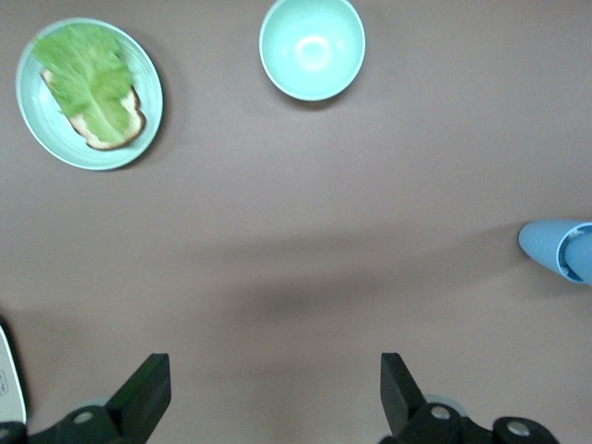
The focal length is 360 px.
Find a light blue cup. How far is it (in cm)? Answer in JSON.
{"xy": [311, 39], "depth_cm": 49.5}
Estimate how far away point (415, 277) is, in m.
0.561
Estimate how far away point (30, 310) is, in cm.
57.3
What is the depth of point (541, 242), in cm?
48.7
